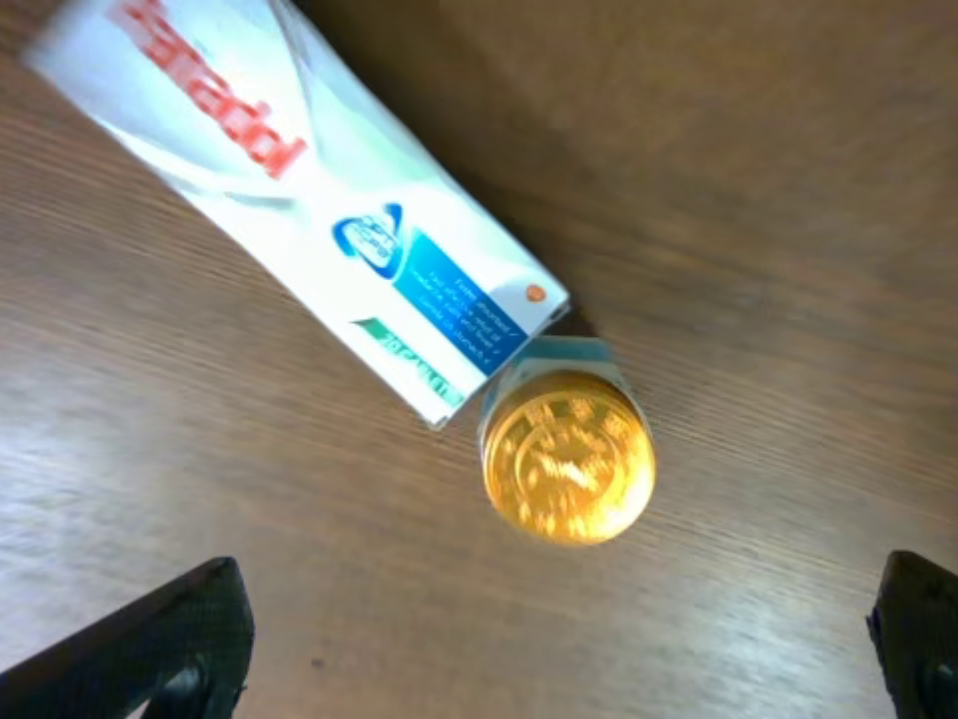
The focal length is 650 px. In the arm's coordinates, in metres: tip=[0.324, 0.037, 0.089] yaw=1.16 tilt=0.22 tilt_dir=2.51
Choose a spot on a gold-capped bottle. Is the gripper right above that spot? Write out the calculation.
Gold-capped bottle: at (563, 436)
Spot straight below the gripper: (555, 459)
Gap right in the image ~ 0.002 m
Gap up in the image ~ 0.005 m
Image right, in the arm's axes = (cos(yaw), sin(yaw)) = (cos(1.16), sin(1.16)) = (0.399, 0.917)
Image up, in the arm's axes = (-sin(yaw), cos(yaw)) = (-0.917, 0.399)
Move = gap right * image right + gap up * image up = 0.002 * (0.399, 0.917) + 0.005 * (-0.917, 0.399) = (-0.004, 0.004) m
Goal = tip + move = (0.324, 0.037) + (-0.004, 0.004) = (0.320, 0.041) m
Length of the move = sqrt((-0.004)**2 + 0.004**2) = 0.006 m
Lined up (within 0.02 m)? 0.006 < 0.02, so yes
